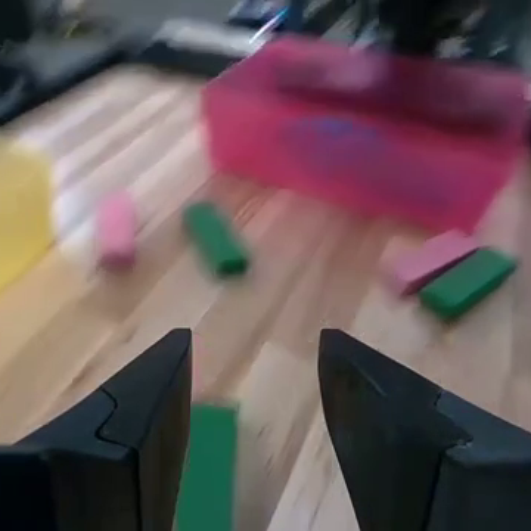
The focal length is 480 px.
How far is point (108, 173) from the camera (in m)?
0.45
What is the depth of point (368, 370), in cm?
8.3
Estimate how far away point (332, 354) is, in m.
0.09
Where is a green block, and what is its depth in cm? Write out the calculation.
Pixel: (477, 275)
Edges: (457, 265), (480, 300)
Span in pixels = √((480 - 457)² + (300 - 265)²) = 42 px
True span ≈ 2.7 cm
Distance from the camera = focal length · true span / span in pixels = 480 · 2.7 / 42 = 30.9 cm
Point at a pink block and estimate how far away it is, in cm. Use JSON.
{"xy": [418, 266], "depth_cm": 32.8}
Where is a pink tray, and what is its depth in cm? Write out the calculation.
Pixel: (297, 139)
Edges: (202, 108), (523, 157)
Span in pixels = √((523 - 202)² + (157 - 108)²) = 325 px
True span ≈ 24.4 cm
Distance from the camera = focal length · true span / span in pixels = 480 · 24.4 / 325 = 36.0 cm
